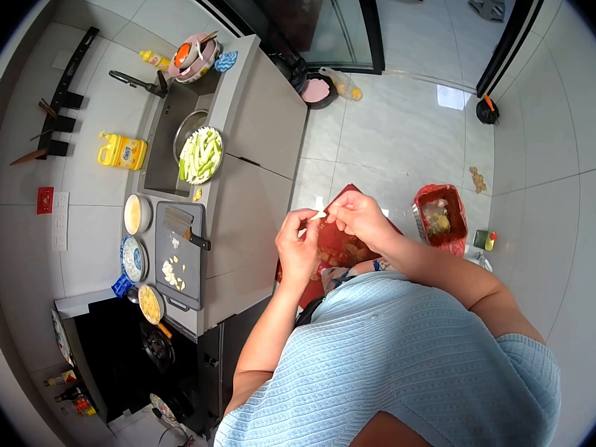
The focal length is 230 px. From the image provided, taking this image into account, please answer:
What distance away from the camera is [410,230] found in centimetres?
126.4

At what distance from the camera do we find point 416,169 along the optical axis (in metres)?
1.188

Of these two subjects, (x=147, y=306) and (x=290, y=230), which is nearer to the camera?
(x=290, y=230)

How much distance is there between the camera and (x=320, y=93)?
1.316 meters

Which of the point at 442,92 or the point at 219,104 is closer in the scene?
the point at 219,104

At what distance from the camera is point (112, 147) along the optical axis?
695 mm

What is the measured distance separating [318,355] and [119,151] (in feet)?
3.483

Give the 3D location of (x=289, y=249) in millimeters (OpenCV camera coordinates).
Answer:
(-13, 41, 360)

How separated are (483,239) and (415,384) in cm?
116.5

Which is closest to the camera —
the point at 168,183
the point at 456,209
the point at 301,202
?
the point at 456,209

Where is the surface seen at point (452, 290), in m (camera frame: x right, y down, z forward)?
(0.234, 0.100, 0.277)

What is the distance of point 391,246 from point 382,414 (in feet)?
0.807

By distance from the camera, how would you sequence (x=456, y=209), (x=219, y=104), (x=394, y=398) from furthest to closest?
(x=456, y=209) → (x=219, y=104) → (x=394, y=398)

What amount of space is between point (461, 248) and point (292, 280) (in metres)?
0.902

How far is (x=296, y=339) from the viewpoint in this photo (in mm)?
292

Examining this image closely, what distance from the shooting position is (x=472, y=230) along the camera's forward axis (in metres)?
1.054

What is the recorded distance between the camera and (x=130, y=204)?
0.816 metres

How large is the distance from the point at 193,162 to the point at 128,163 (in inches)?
18.25

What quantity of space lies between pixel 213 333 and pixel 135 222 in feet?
2.035

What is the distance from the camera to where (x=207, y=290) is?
2.661 ft

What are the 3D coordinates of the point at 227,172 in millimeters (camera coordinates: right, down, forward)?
(-259, -190, 802)

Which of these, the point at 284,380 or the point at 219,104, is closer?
the point at 284,380

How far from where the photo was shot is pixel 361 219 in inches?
13.76
